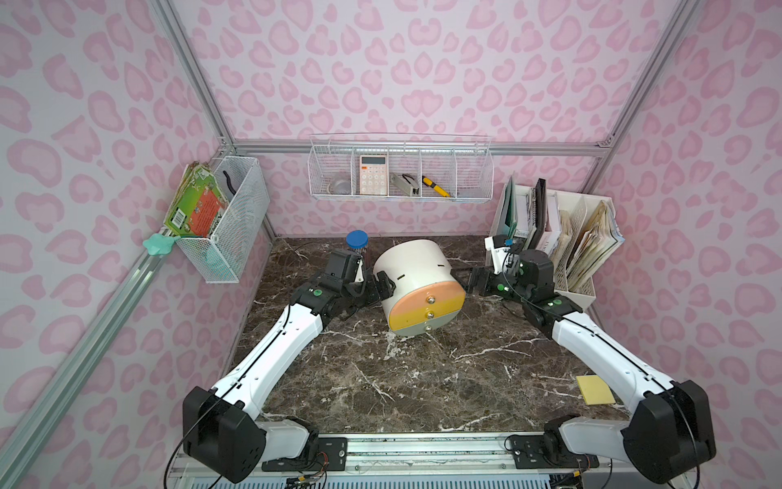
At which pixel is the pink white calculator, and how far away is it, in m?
(372, 168), 0.966 m
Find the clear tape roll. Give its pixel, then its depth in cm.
(343, 187), 99.8 cm
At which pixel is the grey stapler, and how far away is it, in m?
(403, 182), 1.022 m
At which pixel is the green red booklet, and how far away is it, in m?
(198, 203), 0.745 m
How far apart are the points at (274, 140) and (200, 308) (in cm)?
55.0
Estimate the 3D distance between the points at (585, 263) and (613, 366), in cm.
54.9
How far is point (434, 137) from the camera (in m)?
0.97
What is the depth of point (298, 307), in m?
0.53
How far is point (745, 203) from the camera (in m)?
0.62
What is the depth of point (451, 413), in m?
0.81
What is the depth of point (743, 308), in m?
0.62
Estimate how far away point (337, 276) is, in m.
0.60
